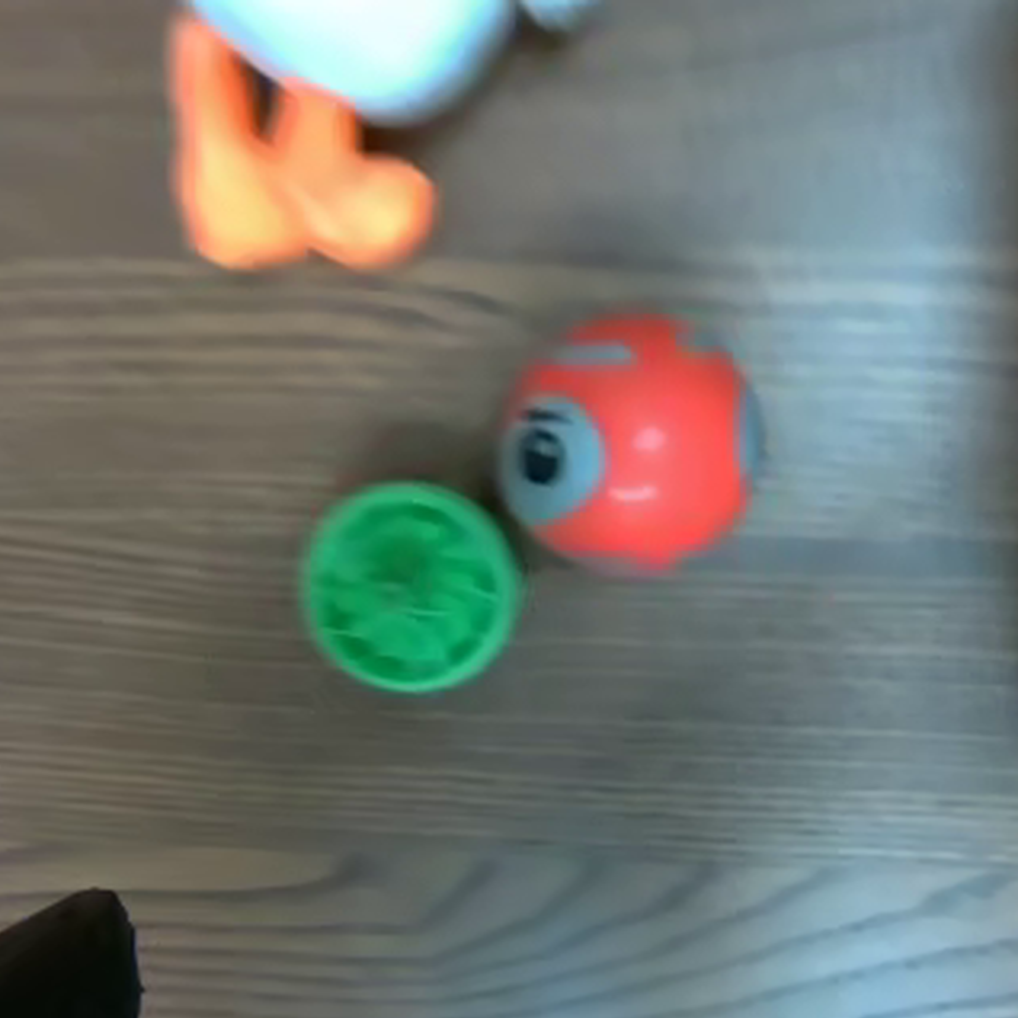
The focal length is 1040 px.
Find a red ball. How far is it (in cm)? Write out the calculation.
Location: (632, 443)
Edge pixels: (611, 566), (654, 314)
Size in the image = √((654 - 611)² + (566 - 314)²) = 256 px
Real size ≈ 5.5 cm
Depth = focal length · real size / size in the image = 1040 · 5.5 / 256 = 22.3 cm
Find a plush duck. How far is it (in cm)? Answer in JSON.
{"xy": [369, 62], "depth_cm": 20.8}
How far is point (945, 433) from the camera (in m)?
0.262
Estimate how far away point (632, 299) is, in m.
0.260
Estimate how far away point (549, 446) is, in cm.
21.5
